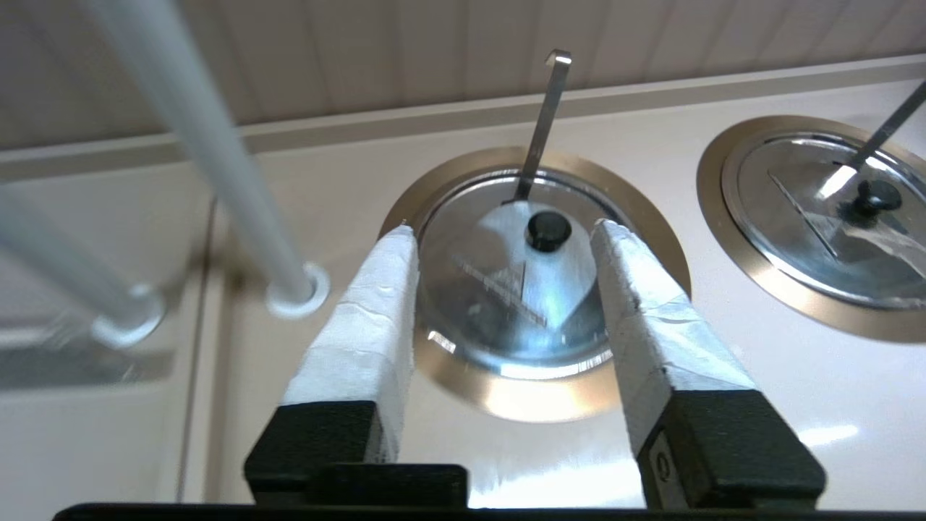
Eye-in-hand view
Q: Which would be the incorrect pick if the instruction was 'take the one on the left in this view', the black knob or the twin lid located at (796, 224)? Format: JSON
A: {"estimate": "the twin lid"}
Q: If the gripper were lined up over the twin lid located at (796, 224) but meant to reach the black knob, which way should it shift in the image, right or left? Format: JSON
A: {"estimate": "left"}
